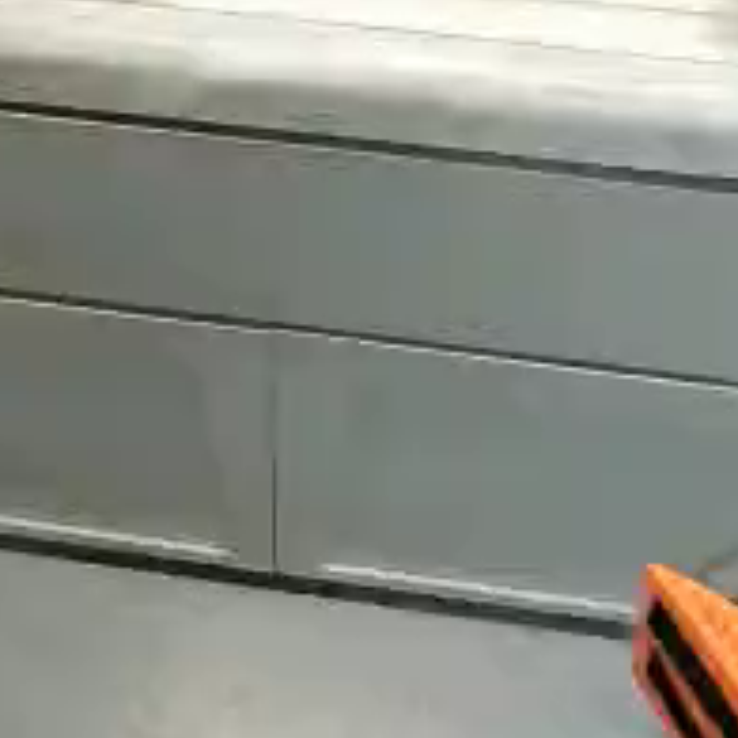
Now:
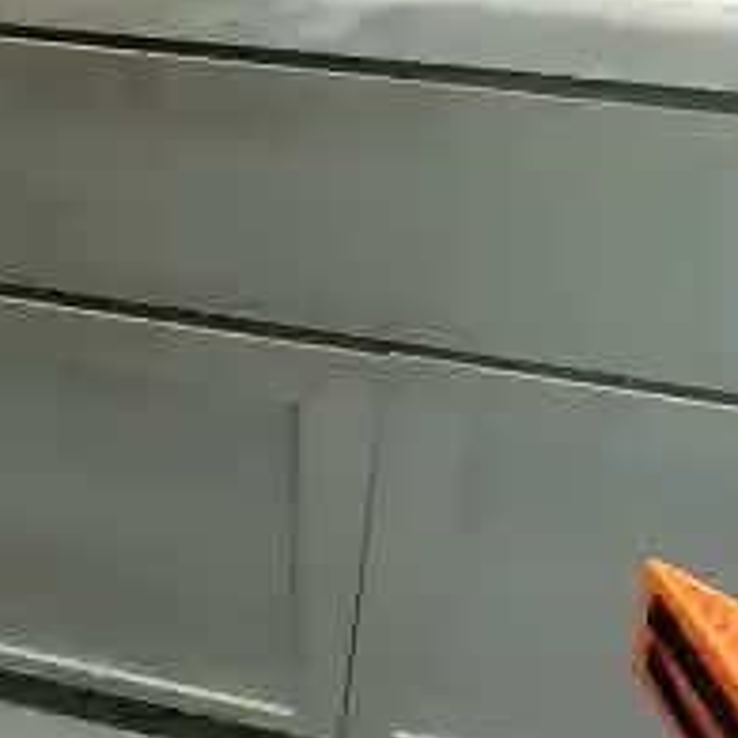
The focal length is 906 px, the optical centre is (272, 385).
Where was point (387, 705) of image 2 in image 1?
[313, 547]
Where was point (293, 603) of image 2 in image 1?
[217, 484]
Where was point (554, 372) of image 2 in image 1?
[427, 341]
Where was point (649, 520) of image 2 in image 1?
[520, 436]
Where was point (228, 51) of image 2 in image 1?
[82, 111]
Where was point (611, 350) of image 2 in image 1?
[475, 331]
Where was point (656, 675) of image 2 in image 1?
on the gripper
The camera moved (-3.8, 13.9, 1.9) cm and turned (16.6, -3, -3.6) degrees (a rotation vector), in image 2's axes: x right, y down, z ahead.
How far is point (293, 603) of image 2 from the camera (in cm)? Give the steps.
Match in image 1: (217, 484)
Lens distortion: small
Corrected for the turn = (217, 484) rotated by (-16.6, 3, 3.6) degrees = (247, 763)
Shift in y = 763 - 603 = 160 px
Pixels from centre = 763 - 385 = 378 px
Depth = (focal length × move down - pixels from centre × move ahead) / shift = (906 × 13.9 - 378 × 1.9) / 160 = (12593.4 - 718.2) / 160 = 11875.2 / 160 = 74.2 cm
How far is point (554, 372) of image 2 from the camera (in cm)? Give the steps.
Match in image 1: (427, 341)
Lens distortion: small
Corrected for the turn = (427, 341) rotated by (-16.6, 3, 3.6) degrees = (476, 621)
Shift in y = 621 - 372 = 249 px
Pixels from centre = 621 - 385 = 236 px
Depth = (focal length × move down - pixels from centre × move ahead) / shift = (906 × 13.9 - 236 × 1.9) / 249 = (12593.4 - 448.4) / 249 = 12145 / 249 = 48.8 cm
